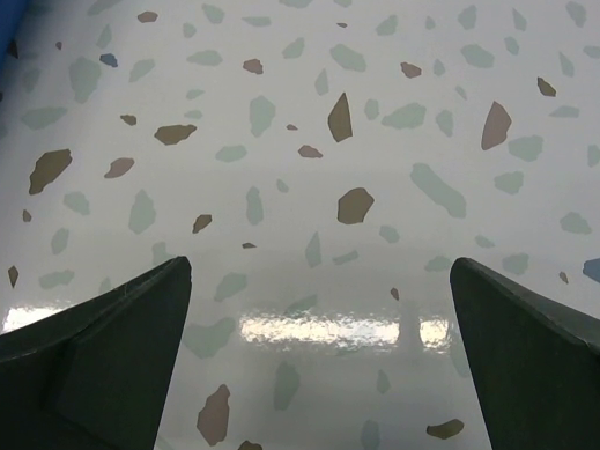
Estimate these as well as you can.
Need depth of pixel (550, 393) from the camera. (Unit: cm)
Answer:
8 cm
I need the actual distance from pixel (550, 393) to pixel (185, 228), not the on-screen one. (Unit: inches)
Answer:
6 in
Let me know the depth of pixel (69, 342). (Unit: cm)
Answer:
8 cm
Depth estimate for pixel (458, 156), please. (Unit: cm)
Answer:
21 cm
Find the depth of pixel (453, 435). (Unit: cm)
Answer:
17 cm
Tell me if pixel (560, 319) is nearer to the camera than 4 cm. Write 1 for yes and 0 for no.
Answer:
0
